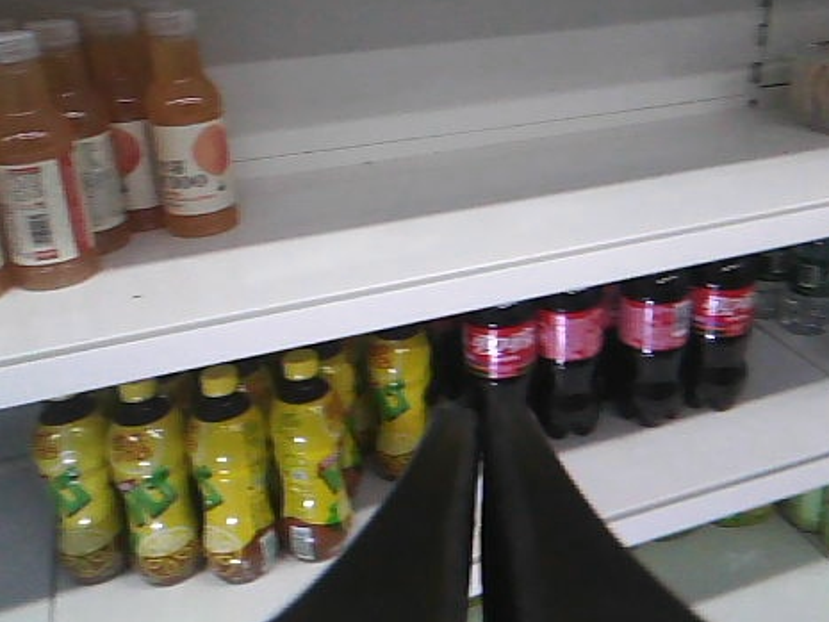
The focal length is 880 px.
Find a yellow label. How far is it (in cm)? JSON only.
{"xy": [307, 430], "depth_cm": 77.9}
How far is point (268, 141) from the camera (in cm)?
96.8
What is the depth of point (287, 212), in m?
0.859
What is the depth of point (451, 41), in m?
1.005
